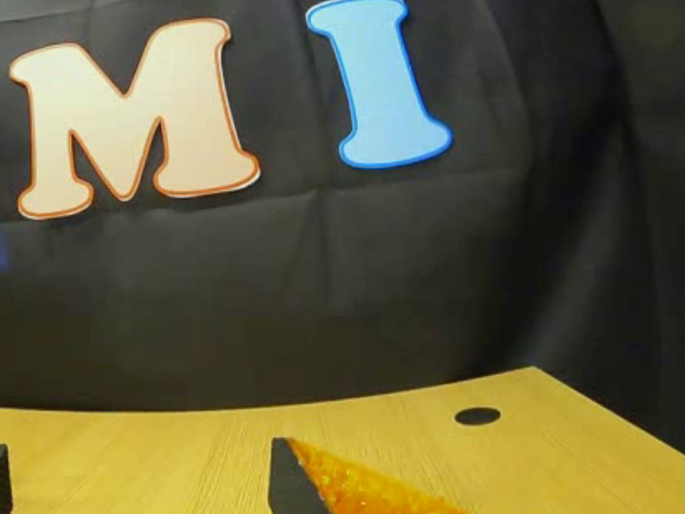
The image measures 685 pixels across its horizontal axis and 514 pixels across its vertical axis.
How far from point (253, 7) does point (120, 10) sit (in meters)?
0.226

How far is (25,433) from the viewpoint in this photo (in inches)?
24.54

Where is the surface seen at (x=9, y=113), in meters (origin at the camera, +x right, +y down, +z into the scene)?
(-0.532, -0.269, 0.710)

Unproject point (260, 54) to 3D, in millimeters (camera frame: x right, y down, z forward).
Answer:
(-111, -354, 763)

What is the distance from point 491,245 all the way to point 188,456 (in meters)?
0.546

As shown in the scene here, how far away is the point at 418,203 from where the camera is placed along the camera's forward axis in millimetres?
792

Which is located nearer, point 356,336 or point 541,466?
point 541,466

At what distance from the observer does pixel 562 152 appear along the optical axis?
2.650 feet

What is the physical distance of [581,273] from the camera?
0.827 meters

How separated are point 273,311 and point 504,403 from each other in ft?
1.238

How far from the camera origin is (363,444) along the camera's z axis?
0.613m

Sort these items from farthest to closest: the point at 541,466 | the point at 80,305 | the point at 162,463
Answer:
the point at 80,305
the point at 162,463
the point at 541,466

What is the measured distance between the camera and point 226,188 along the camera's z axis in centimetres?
76.1

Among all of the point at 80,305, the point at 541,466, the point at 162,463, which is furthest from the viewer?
the point at 80,305

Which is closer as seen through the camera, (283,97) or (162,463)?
(162,463)

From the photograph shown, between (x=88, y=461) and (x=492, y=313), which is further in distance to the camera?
(x=492, y=313)

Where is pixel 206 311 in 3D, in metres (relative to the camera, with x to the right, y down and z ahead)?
(-0.198, 0.093, 0.765)

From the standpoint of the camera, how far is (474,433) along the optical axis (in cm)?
61.2

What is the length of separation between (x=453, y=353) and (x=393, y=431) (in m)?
0.213

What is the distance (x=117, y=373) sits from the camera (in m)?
0.755

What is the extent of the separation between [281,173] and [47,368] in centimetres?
51.3

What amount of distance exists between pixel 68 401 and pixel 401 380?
53.3cm

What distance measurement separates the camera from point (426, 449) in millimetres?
579
